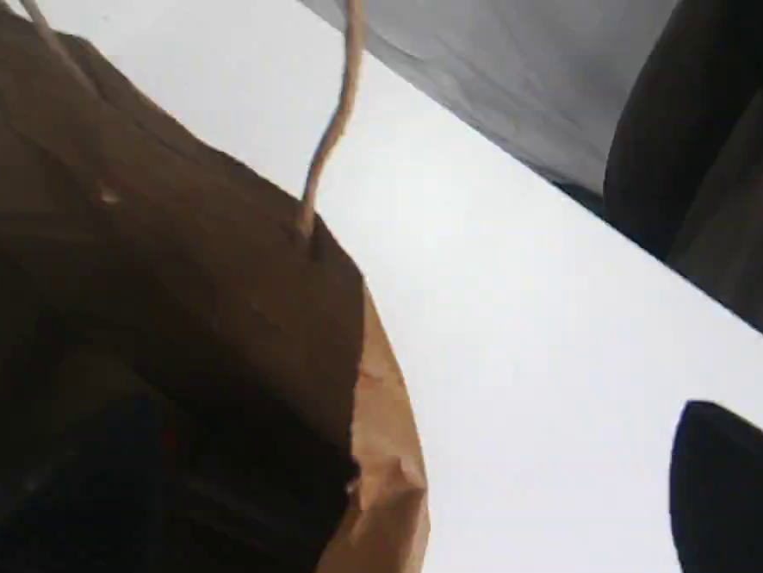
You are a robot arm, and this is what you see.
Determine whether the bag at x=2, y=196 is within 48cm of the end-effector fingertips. Yes
